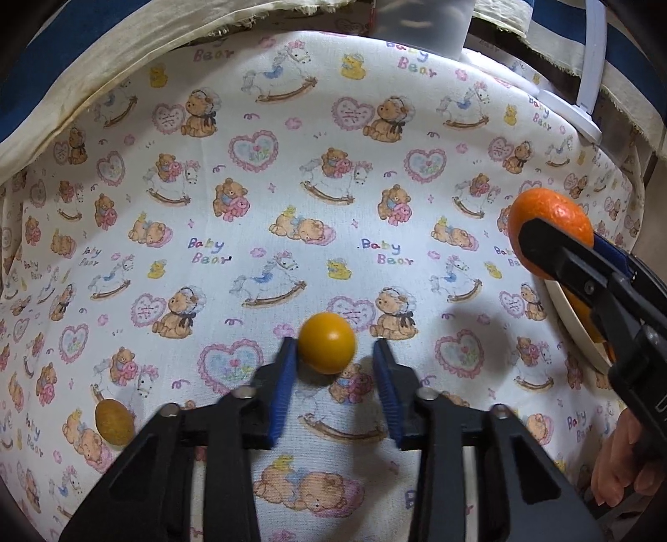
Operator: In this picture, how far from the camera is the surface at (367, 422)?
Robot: I'd say 108mm.
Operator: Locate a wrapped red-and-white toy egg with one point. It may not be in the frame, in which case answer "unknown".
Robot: unknown
